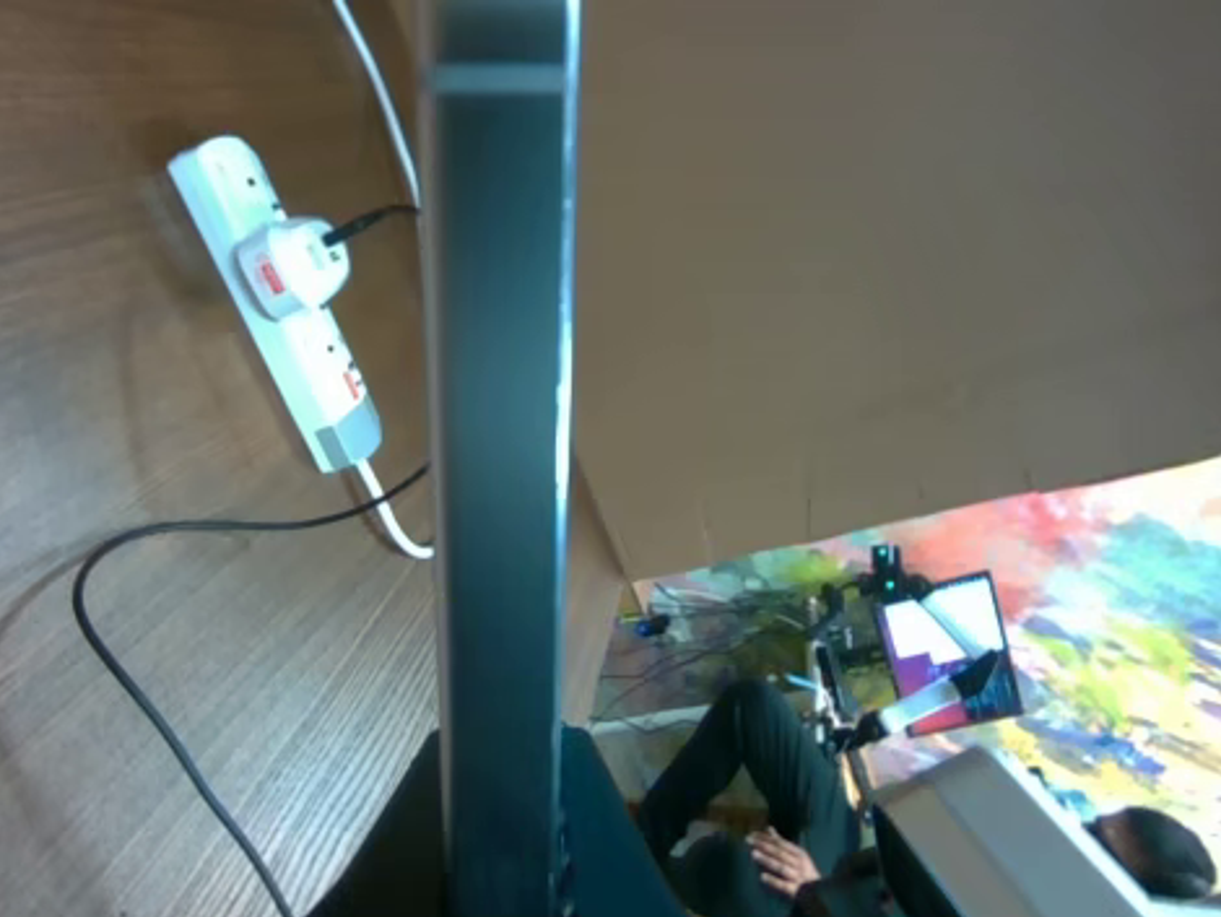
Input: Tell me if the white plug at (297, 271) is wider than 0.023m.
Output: yes
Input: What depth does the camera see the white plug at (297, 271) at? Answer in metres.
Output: The white plug at (297, 271) sits 0.47m from the camera.
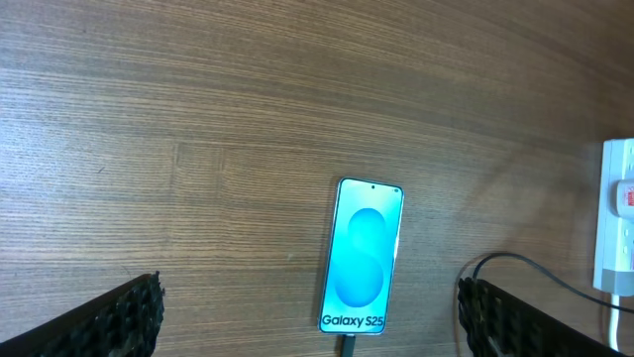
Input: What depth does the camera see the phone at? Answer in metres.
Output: The phone sits 0.31m from the camera.
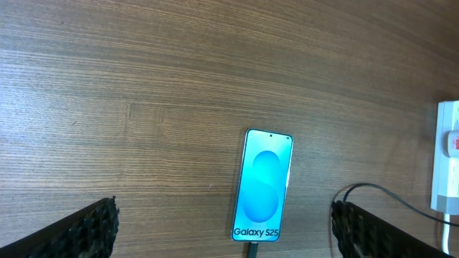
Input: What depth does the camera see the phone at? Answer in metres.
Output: The phone sits 0.31m from the camera.
